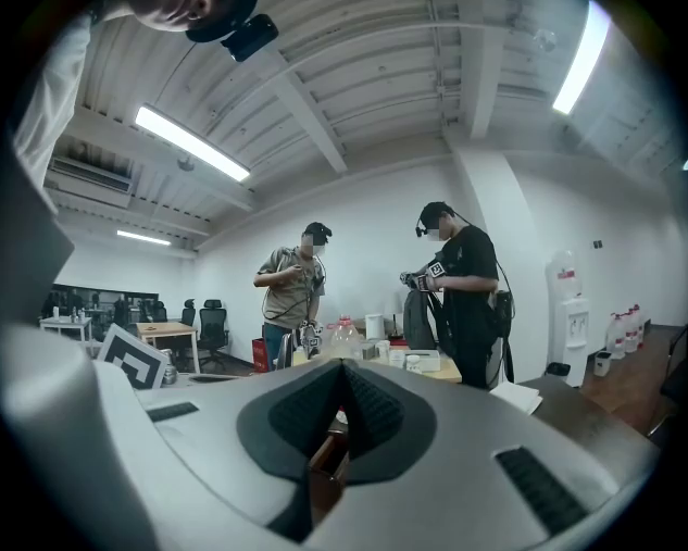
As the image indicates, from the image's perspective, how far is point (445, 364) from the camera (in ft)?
2.192

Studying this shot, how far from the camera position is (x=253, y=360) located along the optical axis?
6.070 ft

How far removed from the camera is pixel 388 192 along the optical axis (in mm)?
1651

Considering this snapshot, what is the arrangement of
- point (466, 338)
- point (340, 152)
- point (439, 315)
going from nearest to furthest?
point (466, 338) → point (439, 315) → point (340, 152)

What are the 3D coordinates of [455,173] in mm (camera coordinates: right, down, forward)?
(1200, -1094, 1379)

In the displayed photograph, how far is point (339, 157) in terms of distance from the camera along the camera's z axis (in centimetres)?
153.6

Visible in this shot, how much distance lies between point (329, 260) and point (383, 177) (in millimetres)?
1138

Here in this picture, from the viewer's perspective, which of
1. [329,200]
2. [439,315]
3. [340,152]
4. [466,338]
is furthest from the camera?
[329,200]

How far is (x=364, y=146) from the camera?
166.7 cm

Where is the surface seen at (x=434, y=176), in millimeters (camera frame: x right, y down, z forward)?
(970, -1063, 1468)

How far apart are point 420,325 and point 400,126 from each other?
199.4 centimetres

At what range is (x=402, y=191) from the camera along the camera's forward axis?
1595 mm

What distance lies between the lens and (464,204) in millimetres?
1348

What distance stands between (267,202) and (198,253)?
8.461 feet

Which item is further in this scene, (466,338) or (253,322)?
(253,322)

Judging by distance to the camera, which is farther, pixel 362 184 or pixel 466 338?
pixel 362 184

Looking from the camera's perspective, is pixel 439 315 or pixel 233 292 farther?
pixel 233 292

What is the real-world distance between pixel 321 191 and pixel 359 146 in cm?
74.1

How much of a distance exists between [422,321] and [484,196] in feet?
4.144

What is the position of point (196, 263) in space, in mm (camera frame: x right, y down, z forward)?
(-3535, -272, 3144)

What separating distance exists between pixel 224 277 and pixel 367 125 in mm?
3160

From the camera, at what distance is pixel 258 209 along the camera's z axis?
225.7 centimetres

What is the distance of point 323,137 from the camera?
4.195 ft
